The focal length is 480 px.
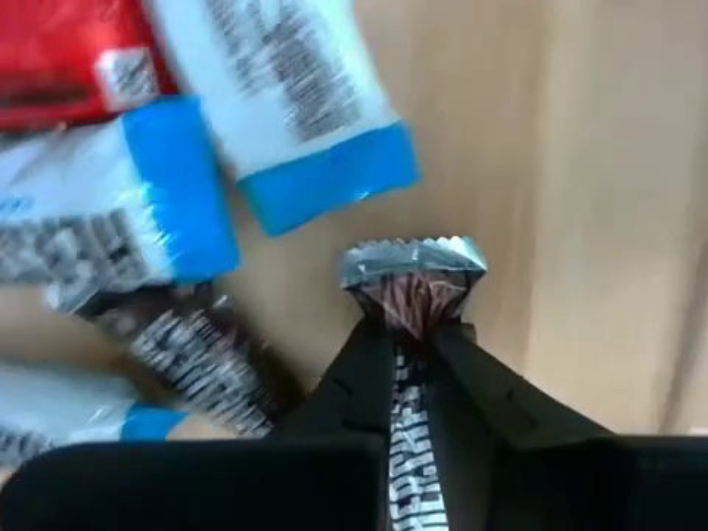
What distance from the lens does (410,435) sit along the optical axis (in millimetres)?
100

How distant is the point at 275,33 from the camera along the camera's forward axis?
82mm

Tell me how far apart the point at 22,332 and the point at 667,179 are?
0.146m

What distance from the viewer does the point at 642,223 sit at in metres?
0.101

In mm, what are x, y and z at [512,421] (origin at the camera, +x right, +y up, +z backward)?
(21, -20, -62)

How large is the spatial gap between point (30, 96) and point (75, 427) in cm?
6.7

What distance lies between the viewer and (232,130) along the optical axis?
8.5 centimetres

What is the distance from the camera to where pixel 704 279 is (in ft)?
0.344

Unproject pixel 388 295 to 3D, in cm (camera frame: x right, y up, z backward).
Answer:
(0.7, -0.6, -9.5)

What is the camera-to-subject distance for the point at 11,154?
8.4cm

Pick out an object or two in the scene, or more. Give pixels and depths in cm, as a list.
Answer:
- black-and-silver bar (410, 288): 9.5 cm

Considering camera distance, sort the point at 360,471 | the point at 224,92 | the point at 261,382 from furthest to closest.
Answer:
the point at 261,382 > the point at 224,92 > the point at 360,471

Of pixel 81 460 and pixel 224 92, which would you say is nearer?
pixel 81 460

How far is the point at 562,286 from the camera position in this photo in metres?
0.106

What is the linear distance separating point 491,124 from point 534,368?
0.190ft

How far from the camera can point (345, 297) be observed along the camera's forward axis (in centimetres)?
10.8

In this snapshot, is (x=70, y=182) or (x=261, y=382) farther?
(x=261, y=382)

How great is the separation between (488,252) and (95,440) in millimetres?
96
